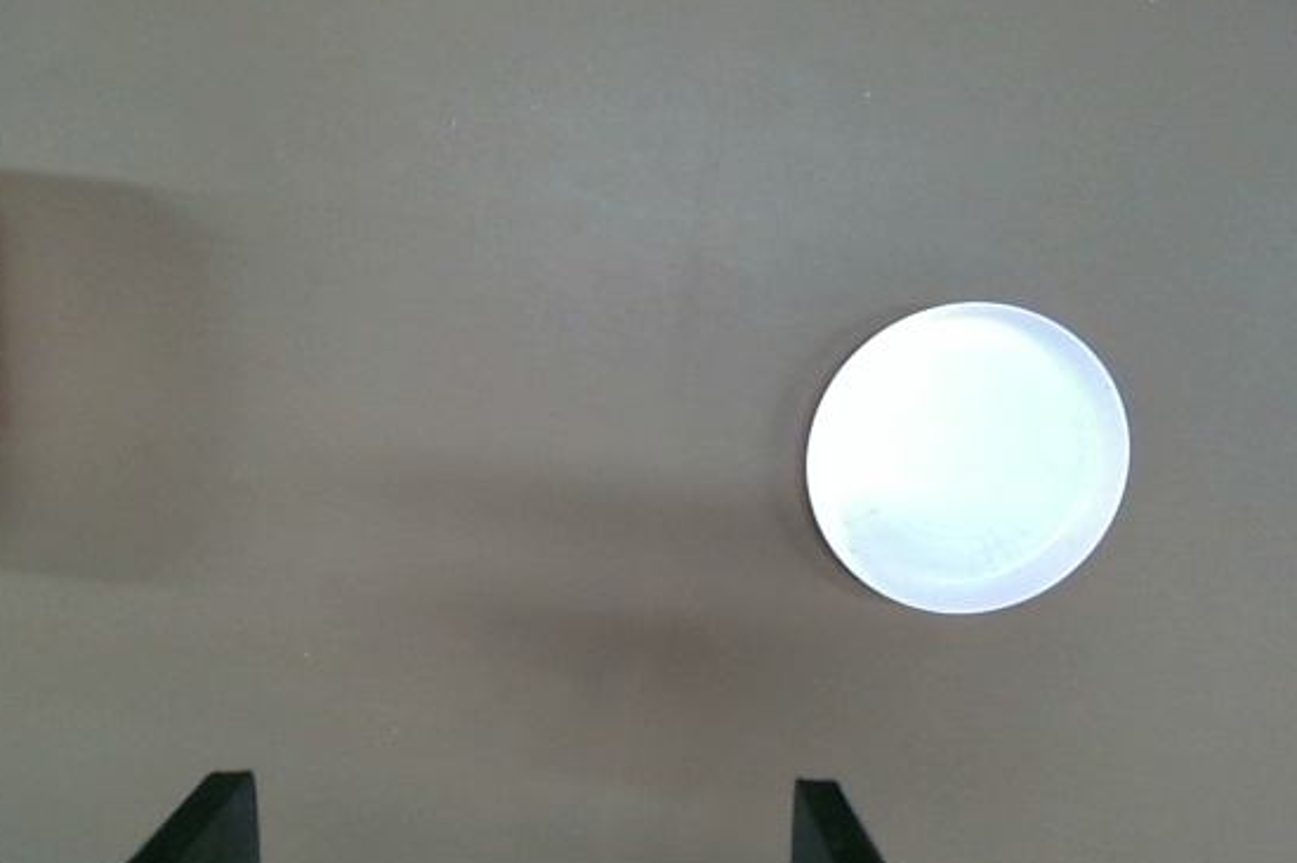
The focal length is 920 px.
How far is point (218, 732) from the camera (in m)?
0.618
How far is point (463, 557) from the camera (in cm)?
58.4
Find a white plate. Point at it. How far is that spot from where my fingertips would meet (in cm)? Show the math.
Where the fingertips would meet: pixel (533, 800), depth: about 16.4 cm
White plate: pixel (968, 446), depth: about 54.7 cm
Forward = object depth - fingertip depth = 54.7 - 16.4 = 38.3 cm
Right of the fingertips: about 23.6 cm
Down from the fingertips: about -7.3 cm
Distance = sqrt(forward^2 + right^2 + down^2) = sqrt(38.3^2 + 23.6^2 + (-7.3)^2) = 45.6 cm
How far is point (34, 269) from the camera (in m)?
0.572
